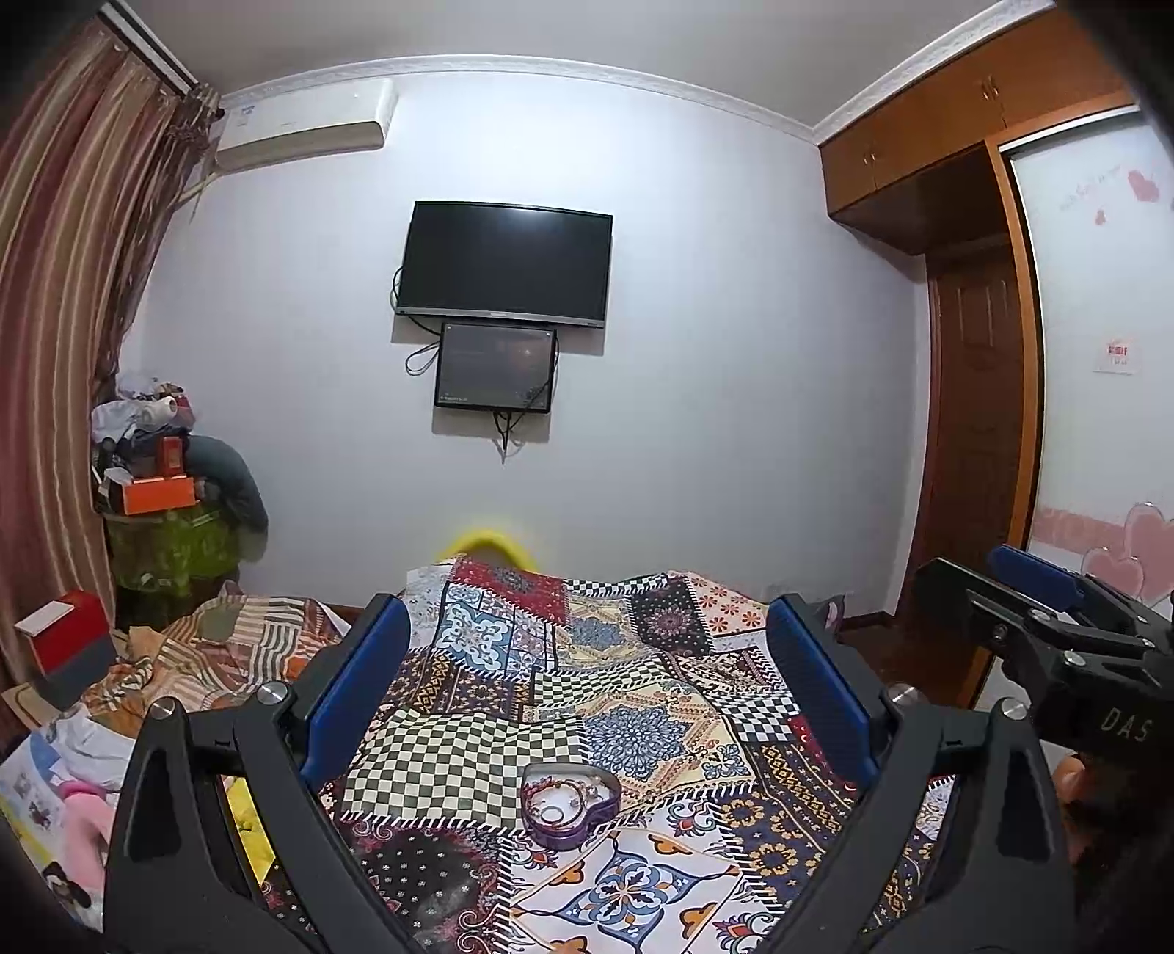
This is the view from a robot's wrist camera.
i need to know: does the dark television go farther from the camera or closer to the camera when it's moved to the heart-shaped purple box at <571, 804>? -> closer
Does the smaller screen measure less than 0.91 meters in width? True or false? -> true
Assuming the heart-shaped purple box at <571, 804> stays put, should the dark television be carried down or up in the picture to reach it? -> down
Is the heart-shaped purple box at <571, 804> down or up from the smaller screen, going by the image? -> down
